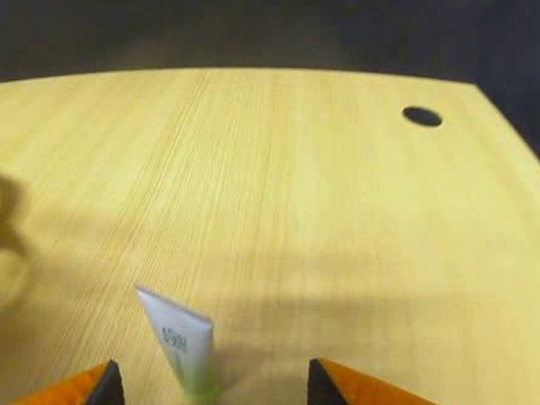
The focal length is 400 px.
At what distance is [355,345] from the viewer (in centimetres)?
25.6

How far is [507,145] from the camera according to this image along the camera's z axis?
17.91 inches

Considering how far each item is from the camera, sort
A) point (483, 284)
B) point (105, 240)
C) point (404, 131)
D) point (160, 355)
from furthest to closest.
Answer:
point (404, 131) → point (105, 240) → point (483, 284) → point (160, 355)

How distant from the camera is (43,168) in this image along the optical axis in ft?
1.36

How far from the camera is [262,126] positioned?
1.556 feet

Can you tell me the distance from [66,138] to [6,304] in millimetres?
286

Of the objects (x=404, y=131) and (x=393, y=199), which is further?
(x=404, y=131)

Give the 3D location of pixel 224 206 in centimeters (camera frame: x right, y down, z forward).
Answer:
(-4.2, 0.5, 36.4)

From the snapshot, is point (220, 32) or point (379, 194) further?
point (220, 32)

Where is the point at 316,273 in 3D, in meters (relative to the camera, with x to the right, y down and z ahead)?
(0.038, 0.063, 0.305)

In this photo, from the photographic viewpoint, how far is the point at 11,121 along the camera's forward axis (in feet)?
1.69

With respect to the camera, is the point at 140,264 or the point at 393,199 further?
the point at 393,199

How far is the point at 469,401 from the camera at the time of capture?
21.6 centimetres

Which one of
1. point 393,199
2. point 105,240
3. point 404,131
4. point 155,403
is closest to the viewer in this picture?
point 155,403

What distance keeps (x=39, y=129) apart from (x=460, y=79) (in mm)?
677

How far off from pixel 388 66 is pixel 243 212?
1.342 ft

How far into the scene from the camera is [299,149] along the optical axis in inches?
17.19

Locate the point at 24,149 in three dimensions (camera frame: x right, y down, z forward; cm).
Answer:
(-32.4, -8.2, 44.9)

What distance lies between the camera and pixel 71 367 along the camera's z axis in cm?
22.8

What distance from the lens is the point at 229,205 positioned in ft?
1.20

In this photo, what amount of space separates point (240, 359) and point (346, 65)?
525 mm

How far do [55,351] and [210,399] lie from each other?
4.75 inches

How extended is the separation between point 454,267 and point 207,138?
311 millimetres
